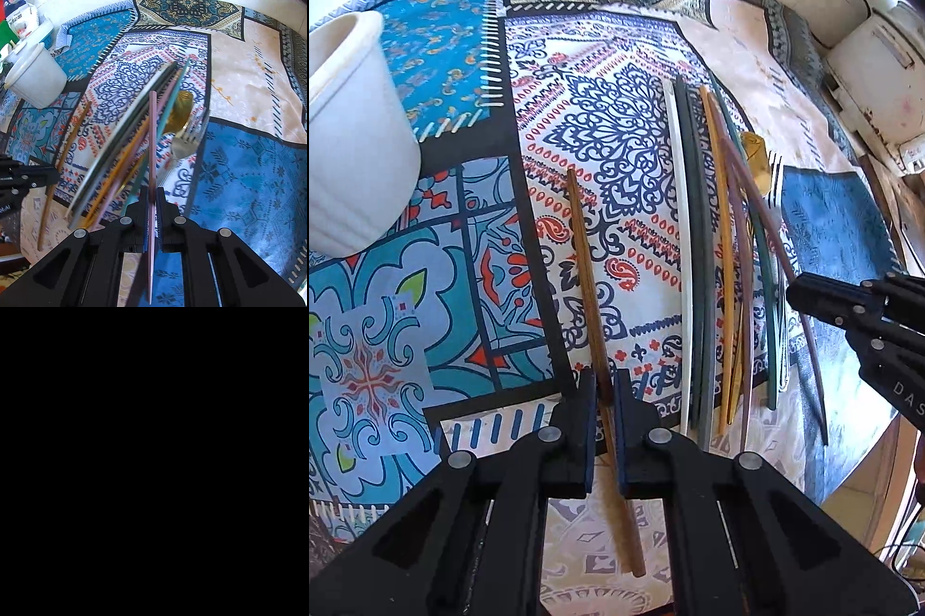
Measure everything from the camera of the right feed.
Looking through the camera, the patterned tablecloth located at (369, 303) is about 103mm away.
A straight line from the brown chopstick located at (585, 265) to the patterned tablecloth located at (369, 303) would be 110mm long.
Pixel (529, 62) has a depth from the camera of 141mm.
Along the camera's viewing axis, the brown chopstick located at (585, 265) is 133mm out.
The straight-line distance between pixel (789, 435) and pixel (813, 195) is 194mm.
From where the picture was taken, pixel (840, 305) is about 118mm away.
Seen from the camera, pixel (789, 435) lies at a depth of 159mm.
The camera sees pixel (590, 534) at a depth of 118mm.
